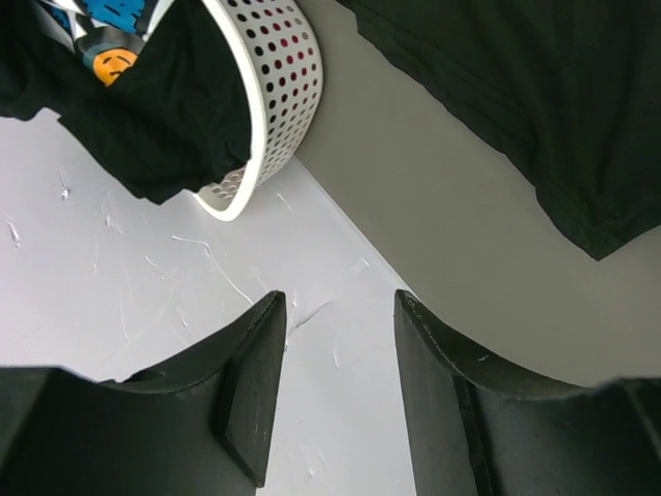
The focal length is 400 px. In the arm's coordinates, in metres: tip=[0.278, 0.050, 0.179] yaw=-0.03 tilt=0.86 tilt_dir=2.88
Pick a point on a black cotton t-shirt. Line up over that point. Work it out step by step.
Black cotton t-shirt: pixel (554, 80)
Going straight down, the gripper lands at: (536, 170)
Error right in the image ≈ -0.008 m (measured in the arm's xy plane; from this camera angle, the point appears right of the landing spot)
Error up in the image ≈ 0.045 m
Image right, in the arm's axes = (cos(yaw), sin(yaw)) = (cos(-0.03), sin(-0.03)) = (1.000, -0.030)
Image up, in the arm's axes = (-sin(yaw), cos(yaw)) = (0.030, 1.000)
Move = error right * image right + error up * image up = -0.008 * (1.000, -0.030) + 0.045 * (0.030, 1.000) = (-0.007, 0.045) m
Target = tip + move = (0.278, 0.050) + (-0.007, 0.045) = (0.271, 0.095) m
Distance to move = sqrt((-0.007)^2 + 0.045^2) = 0.046 m
Already lined up (within 0.02 m)? 0.046 >= 0.02, so no
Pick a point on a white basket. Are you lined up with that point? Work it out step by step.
White basket: pixel (270, 36)
Going straight down, the gripper lands at: (536, 170)
Error right in the image ≈ -0.180 m
Error up in the image ≈ 0.047 m
Image right, in the arm's axes = (cos(yaw), sin(yaw)) = (cos(-0.03), sin(-0.03)) = (1.000, -0.030)
Image up, in the arm's axes = (-sin(yaw), cos(yaw)) = (0.030, 1.000)
Move = error right * image right + error up * image up = -0.180 * (1.000, -0.030) + 0.047 * (0.030, 1.000) = (-0.179, 0.052) m
Target = tip + move = (0.278, 0.050) + (-0.179, 0.052) = (0.099, 0.102) m
Distance to move = sqrt((-0.179)^2 + 0.052^2) = 0.186 m
Lined up (within 0.02 m)? 0.186 >= 0.02, so no
